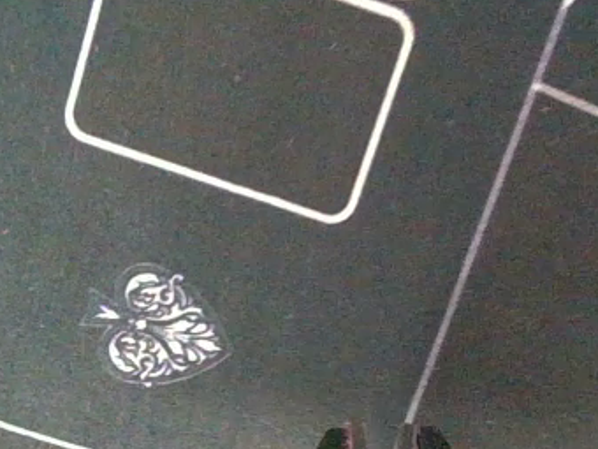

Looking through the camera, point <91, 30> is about 10.4 centimetres away.
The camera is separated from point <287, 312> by 11.0 centimetres.
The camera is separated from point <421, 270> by 10.7 centimetres.
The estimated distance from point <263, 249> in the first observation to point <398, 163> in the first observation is 2.5 centimetres.
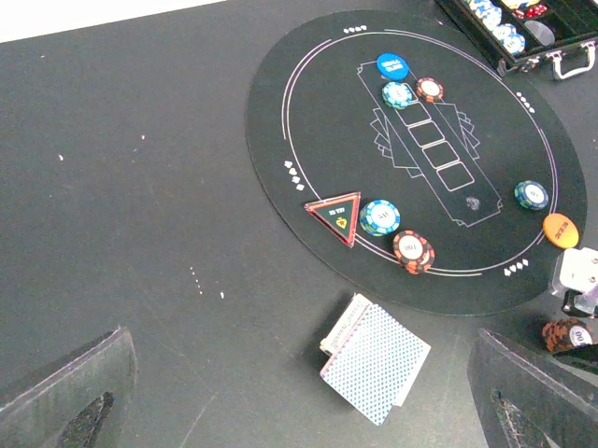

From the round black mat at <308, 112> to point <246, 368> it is 31.5 centimetres.
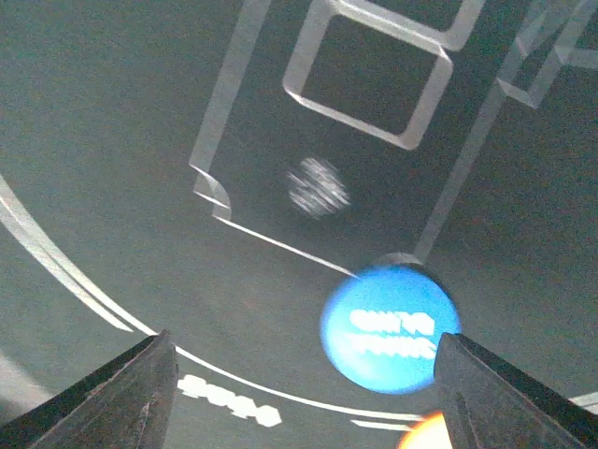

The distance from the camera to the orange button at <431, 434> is 14.2 centimetres.
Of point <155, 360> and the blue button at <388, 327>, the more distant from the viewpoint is the blue button at <388, 327>.
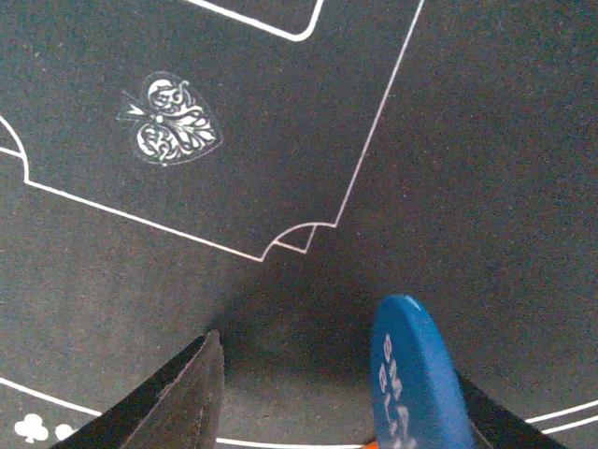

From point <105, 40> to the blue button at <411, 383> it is 9.3 centimetres.
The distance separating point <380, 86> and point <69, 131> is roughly 7.0 centimetres.
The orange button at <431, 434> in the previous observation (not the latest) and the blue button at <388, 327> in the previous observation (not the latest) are 5.0 centimetres apart.
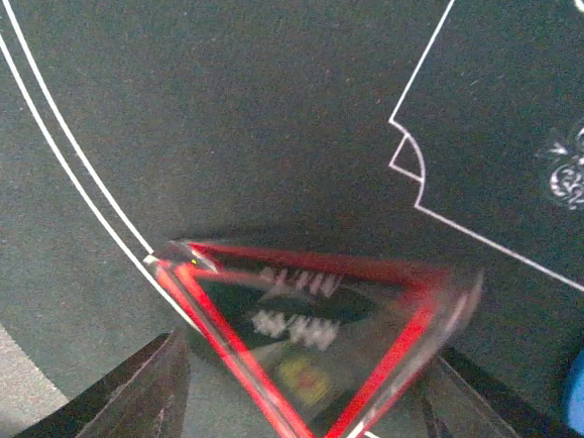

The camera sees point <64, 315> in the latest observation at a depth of 10.7 centimetres.
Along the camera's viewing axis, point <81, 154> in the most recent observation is 9.7 centimetres out.
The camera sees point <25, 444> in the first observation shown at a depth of 11.8 centimetres.
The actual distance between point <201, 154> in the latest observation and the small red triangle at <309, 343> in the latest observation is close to 5.0 centimetres.
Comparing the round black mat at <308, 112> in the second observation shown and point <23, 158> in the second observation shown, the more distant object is the round black mat at <308, 112> in the second observation shown.
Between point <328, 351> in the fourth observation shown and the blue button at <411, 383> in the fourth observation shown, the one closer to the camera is the blue button at <411, 383> in the fourth observation shown.
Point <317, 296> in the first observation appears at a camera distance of 10.9 centimetres.
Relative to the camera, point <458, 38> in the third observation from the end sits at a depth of 11.8 centimetres.
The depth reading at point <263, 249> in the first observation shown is 10.8 centimetres.
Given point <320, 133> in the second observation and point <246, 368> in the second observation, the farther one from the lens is point <320, 133> in the second observation.
